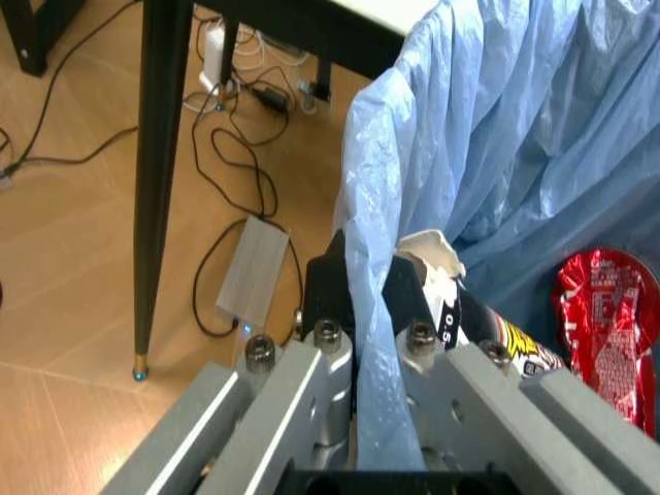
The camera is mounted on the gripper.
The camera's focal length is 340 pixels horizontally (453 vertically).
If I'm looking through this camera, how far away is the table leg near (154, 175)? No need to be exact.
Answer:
About 424mm
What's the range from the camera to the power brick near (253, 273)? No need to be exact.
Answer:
About 923mm
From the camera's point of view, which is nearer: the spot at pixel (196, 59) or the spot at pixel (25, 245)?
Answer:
The spot at pixel (25, 245)
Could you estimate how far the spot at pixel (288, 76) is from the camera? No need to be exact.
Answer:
About 1346mm
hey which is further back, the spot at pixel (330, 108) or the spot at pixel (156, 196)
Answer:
The spot at pixel (330, 108)
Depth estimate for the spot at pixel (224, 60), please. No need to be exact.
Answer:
About 1059mm
